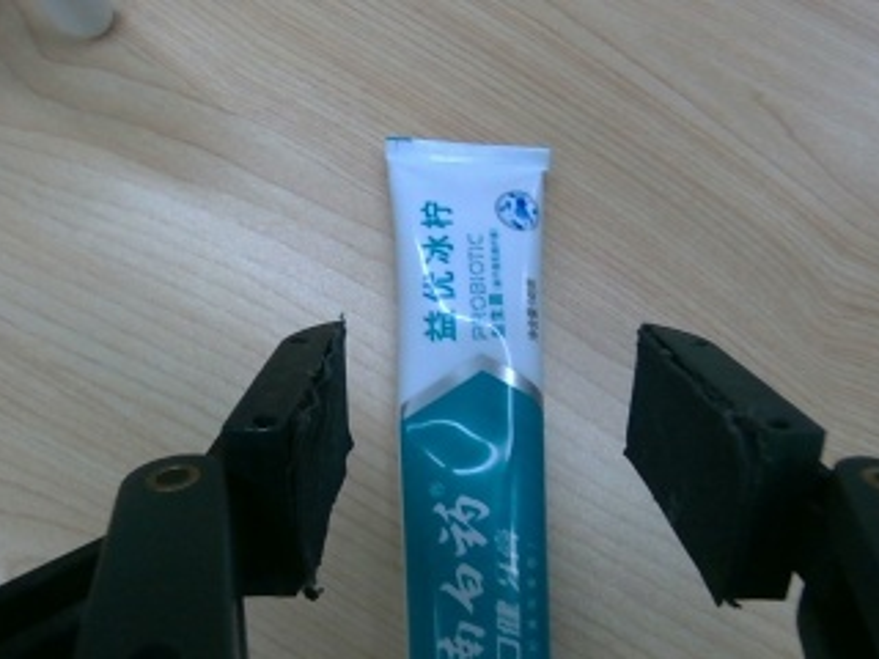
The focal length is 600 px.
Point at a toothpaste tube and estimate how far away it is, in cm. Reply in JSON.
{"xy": [465, 185], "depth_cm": 16.2}
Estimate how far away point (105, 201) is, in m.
0.168
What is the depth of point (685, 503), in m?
0.083
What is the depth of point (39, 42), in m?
0.176
